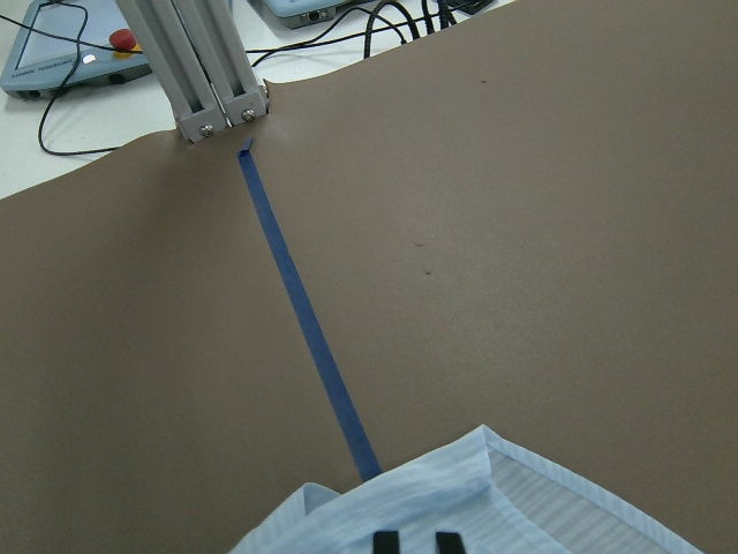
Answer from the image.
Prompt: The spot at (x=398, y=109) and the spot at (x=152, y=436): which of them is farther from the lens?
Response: The spot at (x=398, y=109), it's more distant.

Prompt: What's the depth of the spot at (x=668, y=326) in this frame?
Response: It's about 10.6 inches away.

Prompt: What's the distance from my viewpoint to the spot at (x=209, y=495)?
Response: Approximately 10.0 inches.

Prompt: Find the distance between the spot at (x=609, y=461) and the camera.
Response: About 9.3 inches from the camera.

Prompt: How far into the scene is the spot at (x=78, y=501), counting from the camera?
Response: The depth is 10.3 inches.

